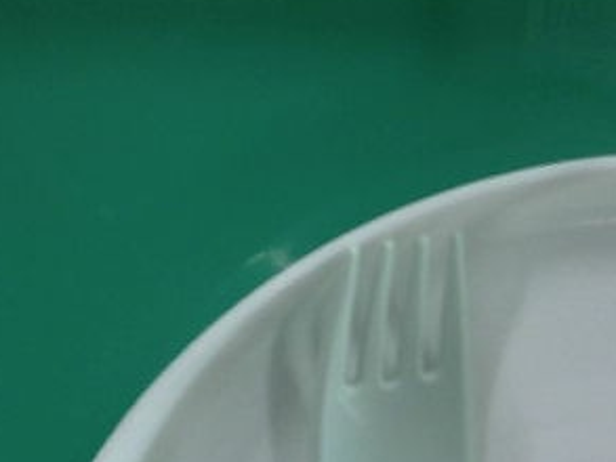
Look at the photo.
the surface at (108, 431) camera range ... 15.6 cm.
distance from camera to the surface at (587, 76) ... 14.6 cm.
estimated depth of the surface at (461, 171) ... 14.9 cm.
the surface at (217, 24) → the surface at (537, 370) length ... 7.1 cm.
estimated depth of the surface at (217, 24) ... 14.6 cm.
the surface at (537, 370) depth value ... 14.6 cm.
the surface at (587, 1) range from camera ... 14.4 cm.
